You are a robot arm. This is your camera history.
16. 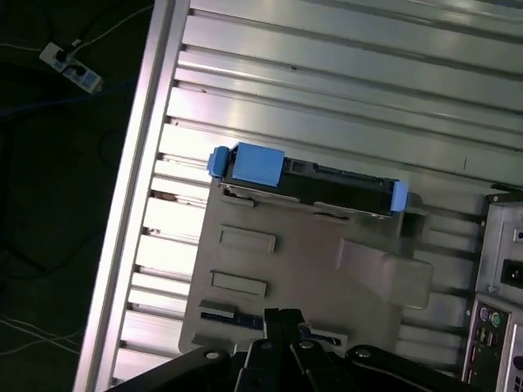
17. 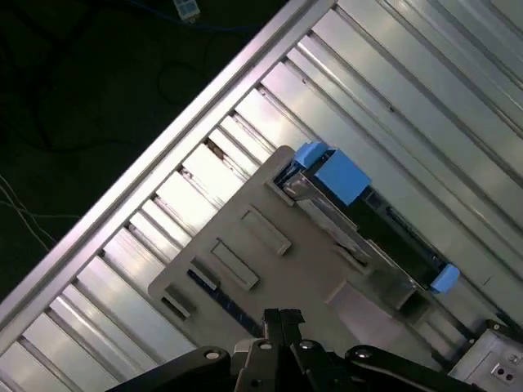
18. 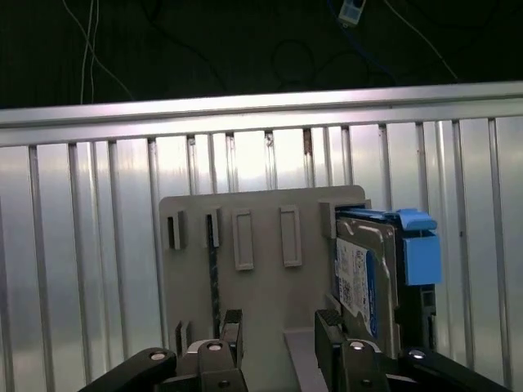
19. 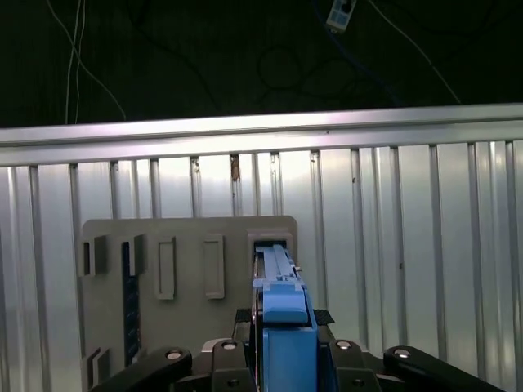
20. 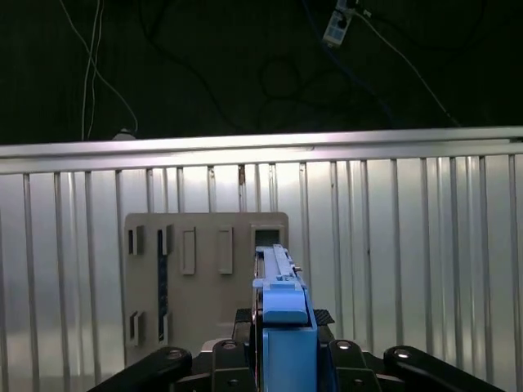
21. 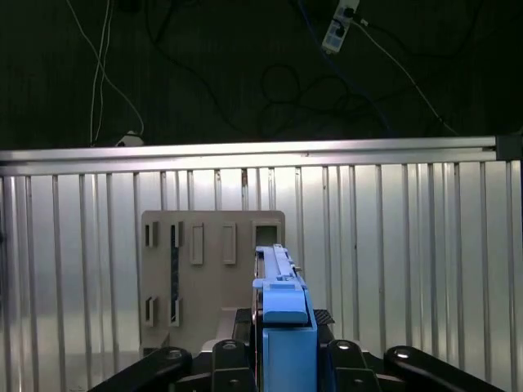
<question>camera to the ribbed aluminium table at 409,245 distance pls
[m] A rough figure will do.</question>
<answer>0.48</answer>
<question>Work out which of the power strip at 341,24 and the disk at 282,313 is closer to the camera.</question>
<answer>disk</answer>
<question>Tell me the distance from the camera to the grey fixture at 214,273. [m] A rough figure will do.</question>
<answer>0.47</answer>
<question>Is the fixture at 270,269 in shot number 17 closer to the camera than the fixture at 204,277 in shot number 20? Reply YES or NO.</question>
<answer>YES.</answer>
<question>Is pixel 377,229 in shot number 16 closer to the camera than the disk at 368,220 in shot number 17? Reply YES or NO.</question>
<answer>NO.</answer>
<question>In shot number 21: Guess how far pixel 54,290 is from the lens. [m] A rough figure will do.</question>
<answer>0.47</answer>
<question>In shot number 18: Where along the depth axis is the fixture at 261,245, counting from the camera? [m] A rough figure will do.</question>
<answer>0.32</answer>
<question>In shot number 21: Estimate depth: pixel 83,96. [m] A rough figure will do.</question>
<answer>1.31</answer>
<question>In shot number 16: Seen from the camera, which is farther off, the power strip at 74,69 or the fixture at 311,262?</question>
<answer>power strip</answer>
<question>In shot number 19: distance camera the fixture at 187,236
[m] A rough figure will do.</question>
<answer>0.31</answer>
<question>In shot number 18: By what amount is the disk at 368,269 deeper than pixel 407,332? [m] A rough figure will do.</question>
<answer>0.04</answer>
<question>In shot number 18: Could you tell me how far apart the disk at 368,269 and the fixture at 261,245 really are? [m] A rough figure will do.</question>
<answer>0.13</answer>
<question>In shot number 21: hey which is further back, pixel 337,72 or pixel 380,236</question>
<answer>pixel 337,72</answer>
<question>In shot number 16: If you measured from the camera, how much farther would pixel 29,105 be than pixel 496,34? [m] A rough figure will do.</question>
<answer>0.82</answer>
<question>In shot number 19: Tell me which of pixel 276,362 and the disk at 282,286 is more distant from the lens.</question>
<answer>disk at 282,286</answer>
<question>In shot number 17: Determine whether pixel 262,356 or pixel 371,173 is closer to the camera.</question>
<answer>pixel 262,356</answer>
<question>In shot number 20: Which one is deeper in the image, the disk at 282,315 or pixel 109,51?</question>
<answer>pixel 109,51</answer>
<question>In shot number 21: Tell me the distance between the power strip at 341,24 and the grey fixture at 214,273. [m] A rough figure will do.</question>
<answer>1.23</answer>
